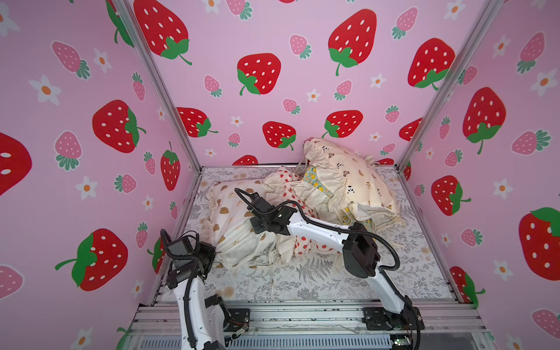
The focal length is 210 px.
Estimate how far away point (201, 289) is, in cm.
53.8
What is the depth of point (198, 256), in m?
0.685
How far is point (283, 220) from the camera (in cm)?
64.2
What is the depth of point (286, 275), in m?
0.860
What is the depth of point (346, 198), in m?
0.851
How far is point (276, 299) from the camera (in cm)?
80.5
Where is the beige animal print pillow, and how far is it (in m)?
(357, 184), 0.872 m
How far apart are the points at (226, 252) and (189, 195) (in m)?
0.512
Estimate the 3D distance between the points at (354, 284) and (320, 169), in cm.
48.1
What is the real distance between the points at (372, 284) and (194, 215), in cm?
83.3
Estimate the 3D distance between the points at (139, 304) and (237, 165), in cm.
78.0
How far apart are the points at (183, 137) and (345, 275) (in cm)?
99.3
